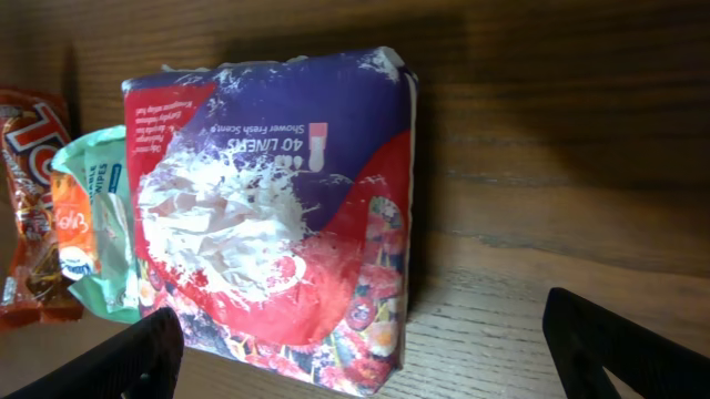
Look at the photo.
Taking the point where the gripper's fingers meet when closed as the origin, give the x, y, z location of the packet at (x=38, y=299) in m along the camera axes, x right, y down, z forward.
(-0.223, 0.038, 0.159)
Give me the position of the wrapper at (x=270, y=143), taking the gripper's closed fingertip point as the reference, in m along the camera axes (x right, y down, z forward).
(-0.028, -0.054, 0.029)
